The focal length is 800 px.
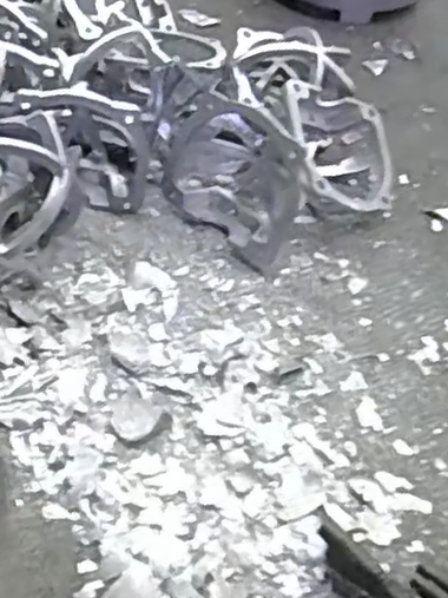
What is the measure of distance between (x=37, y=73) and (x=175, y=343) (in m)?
0.180

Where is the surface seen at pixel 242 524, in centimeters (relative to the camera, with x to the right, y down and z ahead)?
(0.7, 9.5, 35.5)

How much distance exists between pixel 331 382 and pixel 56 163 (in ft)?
0.589

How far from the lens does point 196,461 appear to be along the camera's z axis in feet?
1.219

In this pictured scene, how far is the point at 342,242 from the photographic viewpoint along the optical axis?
0.490 meters

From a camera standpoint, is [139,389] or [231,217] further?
[231,217]

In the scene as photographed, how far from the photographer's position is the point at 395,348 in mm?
437

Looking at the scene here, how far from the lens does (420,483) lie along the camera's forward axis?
0.384 metres

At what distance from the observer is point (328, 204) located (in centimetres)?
49.9

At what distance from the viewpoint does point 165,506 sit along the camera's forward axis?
1.163ft

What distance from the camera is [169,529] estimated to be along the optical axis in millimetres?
348

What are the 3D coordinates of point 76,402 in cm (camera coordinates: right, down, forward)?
(-7.1, 4.9, 38.1)

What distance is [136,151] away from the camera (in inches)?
18.69

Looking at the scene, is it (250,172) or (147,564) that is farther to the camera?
(250,172)

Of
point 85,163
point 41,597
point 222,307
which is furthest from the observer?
point 85,163

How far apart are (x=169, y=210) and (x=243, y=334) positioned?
0.101 metres

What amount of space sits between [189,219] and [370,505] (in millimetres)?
194

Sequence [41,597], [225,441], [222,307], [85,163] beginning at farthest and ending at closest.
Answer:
[85,163]
[222,307]
[225,441]
[41,597]

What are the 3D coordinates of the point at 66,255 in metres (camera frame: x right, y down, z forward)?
(-0.089, -0.025, 0.446)

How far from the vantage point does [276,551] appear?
1.146 ft

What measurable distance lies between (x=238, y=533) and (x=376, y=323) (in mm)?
151

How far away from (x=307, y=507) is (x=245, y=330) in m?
0.101

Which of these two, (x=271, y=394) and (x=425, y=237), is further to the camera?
(x=425, y=237)
